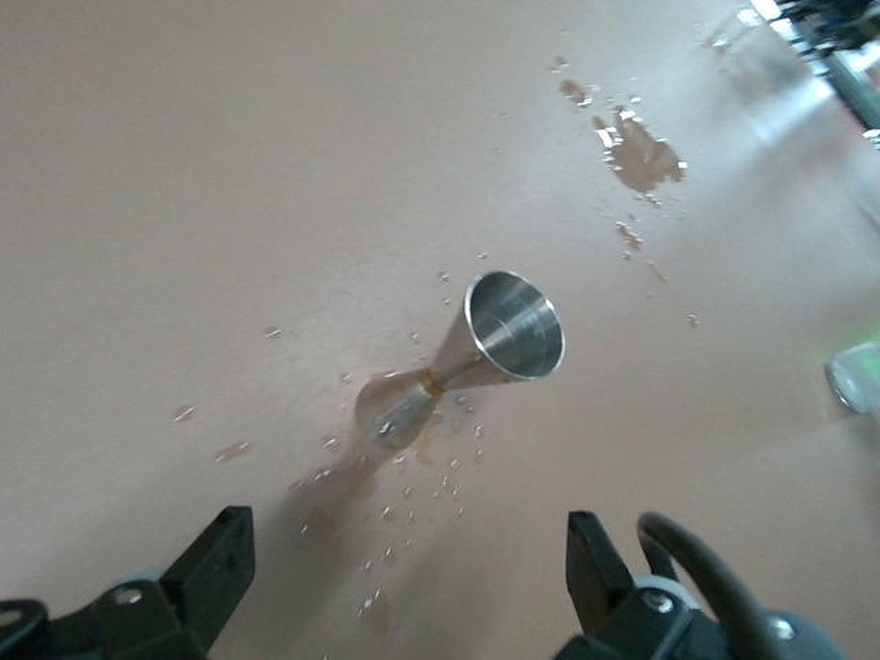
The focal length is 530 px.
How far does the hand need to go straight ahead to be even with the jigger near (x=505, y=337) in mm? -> 70 mm or so.
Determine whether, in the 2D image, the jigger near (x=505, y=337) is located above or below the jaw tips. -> In the 2D image, the jigger near (x=505, y=337) is above the jaw tips.
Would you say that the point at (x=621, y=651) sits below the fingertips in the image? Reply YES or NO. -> YES.
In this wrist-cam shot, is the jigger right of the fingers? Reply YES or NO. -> YES
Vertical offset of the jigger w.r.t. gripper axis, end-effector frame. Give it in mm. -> Go 56 mm up.
